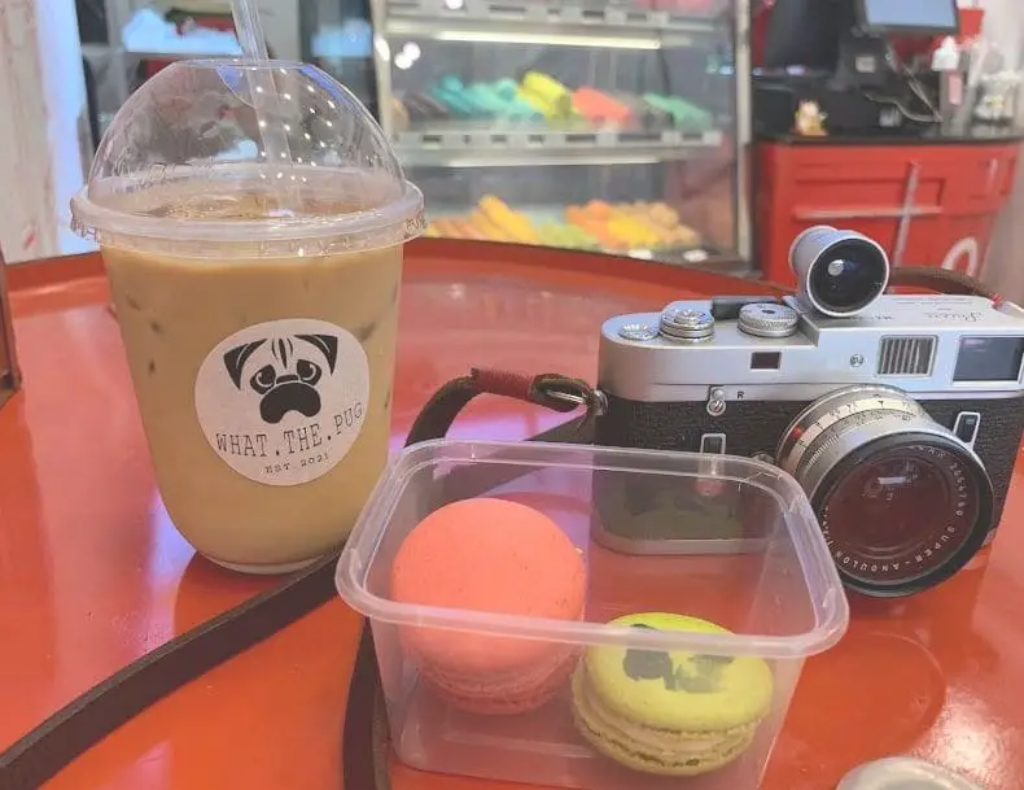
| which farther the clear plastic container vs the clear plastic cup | the clear plastic container |
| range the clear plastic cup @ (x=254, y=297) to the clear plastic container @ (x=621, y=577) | 137 mm |
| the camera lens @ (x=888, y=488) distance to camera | 409 mm |
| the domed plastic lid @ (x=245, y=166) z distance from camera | 405 mm |
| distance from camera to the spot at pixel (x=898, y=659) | 389 mm |
